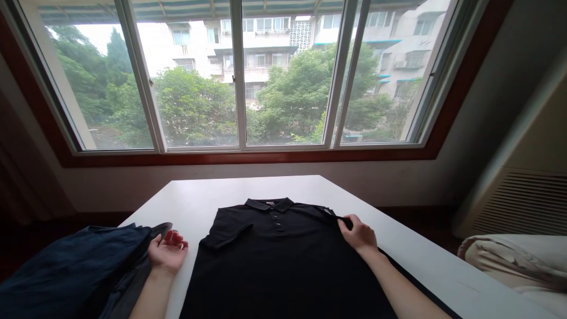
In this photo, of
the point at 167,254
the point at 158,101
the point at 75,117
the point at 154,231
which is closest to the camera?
the point at 167,254

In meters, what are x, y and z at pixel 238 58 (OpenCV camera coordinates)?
(-0.308, -0.896, 1.170)

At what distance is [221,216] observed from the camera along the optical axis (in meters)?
0.536

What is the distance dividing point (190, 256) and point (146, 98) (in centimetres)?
145.1

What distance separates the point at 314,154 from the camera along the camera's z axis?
5.259 ft

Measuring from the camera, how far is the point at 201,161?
1387 millimetres

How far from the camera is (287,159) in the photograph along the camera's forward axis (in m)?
1.598

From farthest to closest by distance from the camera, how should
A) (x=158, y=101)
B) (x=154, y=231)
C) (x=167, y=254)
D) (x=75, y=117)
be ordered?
(x=158, y=101), (x=75, y=117), (x=154, y=231), (x=167, y=254)

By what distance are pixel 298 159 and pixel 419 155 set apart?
3.686ft

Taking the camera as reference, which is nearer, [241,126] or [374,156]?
[241,126]

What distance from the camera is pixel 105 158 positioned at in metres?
1.214

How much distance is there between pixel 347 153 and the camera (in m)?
1.700

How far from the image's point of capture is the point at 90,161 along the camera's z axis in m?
1.208

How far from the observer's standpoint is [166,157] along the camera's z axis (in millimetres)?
1264

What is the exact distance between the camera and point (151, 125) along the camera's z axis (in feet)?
3.887

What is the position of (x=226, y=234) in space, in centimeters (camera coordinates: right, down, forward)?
(-16.1, 28.8, 43.7)

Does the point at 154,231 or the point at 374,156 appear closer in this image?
the point at 154,231

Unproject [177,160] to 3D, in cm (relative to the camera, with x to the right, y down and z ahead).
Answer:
(-93.4, 0.8, 131.9)

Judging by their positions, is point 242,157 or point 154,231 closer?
point 154,231

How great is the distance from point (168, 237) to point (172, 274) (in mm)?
126

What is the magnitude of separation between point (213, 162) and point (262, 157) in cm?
44.3

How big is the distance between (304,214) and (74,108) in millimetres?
2161

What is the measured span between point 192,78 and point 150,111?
21.227ft
